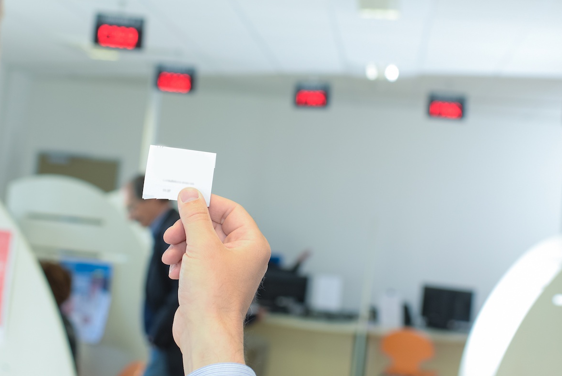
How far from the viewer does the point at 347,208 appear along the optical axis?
10391 mm

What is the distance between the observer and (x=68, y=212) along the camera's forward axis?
526 cm

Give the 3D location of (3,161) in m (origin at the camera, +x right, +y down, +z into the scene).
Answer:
(-3.46, -0.33, 10.35)

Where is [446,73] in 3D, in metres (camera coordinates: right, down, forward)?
(1.63, -1.13, 8.10)

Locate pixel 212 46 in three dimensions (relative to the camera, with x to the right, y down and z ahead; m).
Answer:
(-0.65, -1.34, 7.84)

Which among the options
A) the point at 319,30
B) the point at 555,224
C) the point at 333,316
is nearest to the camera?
the point at 319,30

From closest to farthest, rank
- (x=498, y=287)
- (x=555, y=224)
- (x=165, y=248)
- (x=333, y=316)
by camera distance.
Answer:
(x=165, y=248), (x=498, y=287), (x=333, y=316), (x=555, y=224)

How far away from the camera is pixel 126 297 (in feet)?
17.0

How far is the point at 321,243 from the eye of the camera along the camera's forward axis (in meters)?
10.4

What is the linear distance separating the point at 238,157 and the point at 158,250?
7.22 m

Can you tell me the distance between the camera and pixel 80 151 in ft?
34.9

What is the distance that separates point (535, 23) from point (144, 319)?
12.2 ft

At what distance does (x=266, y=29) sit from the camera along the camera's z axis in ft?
22.5

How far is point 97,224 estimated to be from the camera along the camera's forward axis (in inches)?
209

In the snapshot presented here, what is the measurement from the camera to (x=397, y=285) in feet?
33.6

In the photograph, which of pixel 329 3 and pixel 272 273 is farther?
pixel 272 273

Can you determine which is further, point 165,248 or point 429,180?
point 429,180

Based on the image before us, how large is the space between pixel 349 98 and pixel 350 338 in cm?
352

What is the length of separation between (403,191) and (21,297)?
8226 mm

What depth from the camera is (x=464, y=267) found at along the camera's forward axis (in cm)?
1015

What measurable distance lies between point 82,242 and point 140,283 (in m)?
0.46

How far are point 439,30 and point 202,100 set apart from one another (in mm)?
4760

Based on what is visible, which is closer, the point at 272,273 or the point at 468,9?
the point at 468,9
